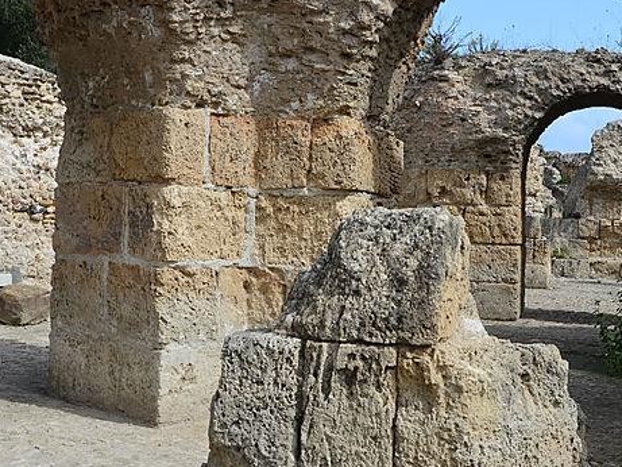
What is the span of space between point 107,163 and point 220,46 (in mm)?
1046

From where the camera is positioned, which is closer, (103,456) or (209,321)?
(103,456)

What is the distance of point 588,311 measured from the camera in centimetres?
1461

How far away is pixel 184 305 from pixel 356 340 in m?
3.07

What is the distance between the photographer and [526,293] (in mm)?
17242

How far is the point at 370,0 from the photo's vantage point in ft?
20.8

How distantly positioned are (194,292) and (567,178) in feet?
75.3

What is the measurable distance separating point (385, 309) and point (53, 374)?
4197 mm

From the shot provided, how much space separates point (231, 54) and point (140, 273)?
1.47 meters

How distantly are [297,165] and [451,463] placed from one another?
355 centimetres

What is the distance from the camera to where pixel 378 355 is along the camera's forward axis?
3184 mm

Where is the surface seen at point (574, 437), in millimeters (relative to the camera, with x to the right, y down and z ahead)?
(874, 678, 3366)

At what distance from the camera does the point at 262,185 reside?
6.44 metres

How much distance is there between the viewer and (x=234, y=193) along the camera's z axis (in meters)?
6.36

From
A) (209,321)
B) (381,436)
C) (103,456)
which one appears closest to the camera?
(381,436)

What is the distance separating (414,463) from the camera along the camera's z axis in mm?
3120

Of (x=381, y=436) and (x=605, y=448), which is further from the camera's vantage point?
(x=605, y=448)

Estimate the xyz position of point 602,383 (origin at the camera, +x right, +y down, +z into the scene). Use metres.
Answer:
(2.47, 1.27, 8.57)

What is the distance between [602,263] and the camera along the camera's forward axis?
21.1 m

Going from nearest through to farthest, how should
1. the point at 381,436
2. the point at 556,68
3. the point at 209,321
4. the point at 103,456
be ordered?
the point at 381,436 → the point at 103,456 → the point at 209,321 → the point at 556,68

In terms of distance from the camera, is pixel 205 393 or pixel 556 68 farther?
pixel 556 68

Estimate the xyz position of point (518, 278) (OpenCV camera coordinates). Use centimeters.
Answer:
(272, 59, 1322)

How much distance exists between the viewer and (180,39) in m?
6.15
